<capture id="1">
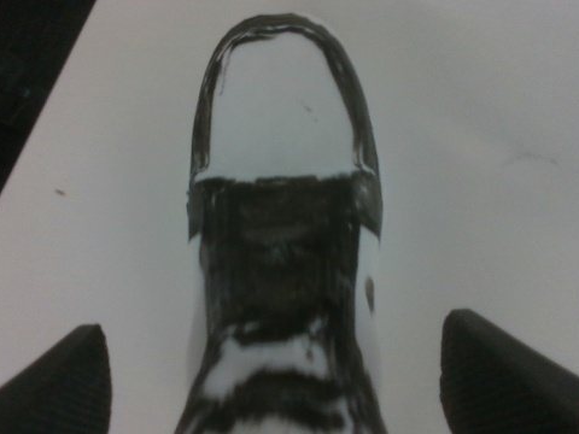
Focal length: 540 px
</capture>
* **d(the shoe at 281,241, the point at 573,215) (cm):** 10
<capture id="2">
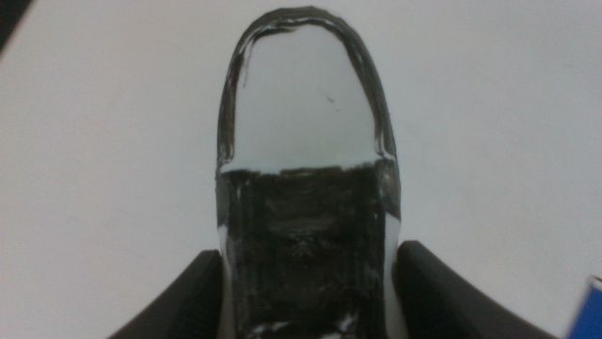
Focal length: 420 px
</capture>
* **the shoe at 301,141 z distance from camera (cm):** 10
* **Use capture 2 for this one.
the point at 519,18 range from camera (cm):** 27
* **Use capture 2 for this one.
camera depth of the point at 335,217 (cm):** 9
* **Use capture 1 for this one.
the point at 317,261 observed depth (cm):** 11
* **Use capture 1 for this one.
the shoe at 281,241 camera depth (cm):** 11
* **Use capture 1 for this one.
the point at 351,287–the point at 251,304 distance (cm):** 2
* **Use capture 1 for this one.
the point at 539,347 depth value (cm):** 17
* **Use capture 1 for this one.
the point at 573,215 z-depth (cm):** 17
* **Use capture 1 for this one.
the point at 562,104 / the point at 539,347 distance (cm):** 7
